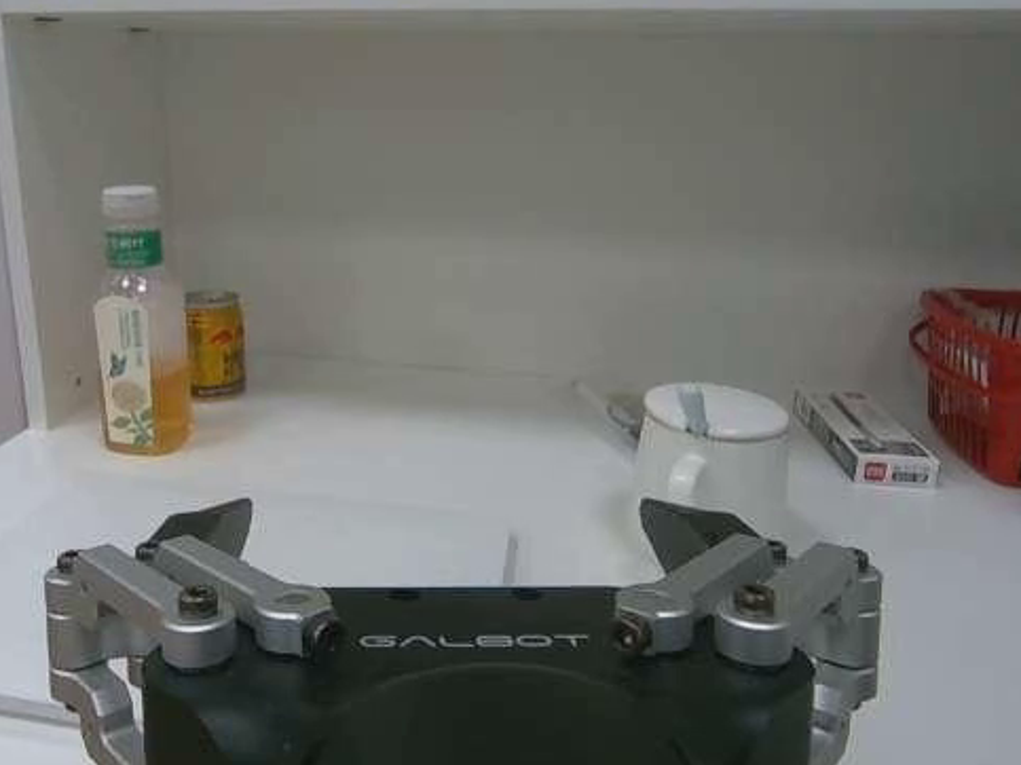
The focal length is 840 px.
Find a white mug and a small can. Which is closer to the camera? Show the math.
White mug: pixel (719, 459), depth ≈ 47.0 cm
Small can: pixel (216, 334), depth ≈ 73.8 cm
Compare the depths: 47.0 < 73.8
Closer: white mug
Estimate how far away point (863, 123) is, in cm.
71.4
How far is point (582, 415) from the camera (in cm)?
73.5
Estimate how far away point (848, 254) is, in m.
0.745
